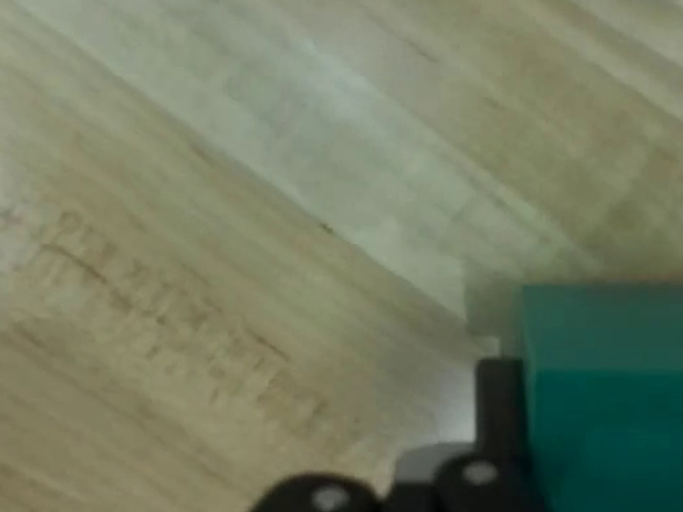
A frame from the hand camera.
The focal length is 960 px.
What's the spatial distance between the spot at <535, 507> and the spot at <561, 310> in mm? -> 50 millimeters
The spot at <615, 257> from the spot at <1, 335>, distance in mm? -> 119 millimeters
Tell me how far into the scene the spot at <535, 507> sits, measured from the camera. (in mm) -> 112 millimeters
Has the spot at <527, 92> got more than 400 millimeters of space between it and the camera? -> nope
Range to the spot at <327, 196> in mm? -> 181 millimeters
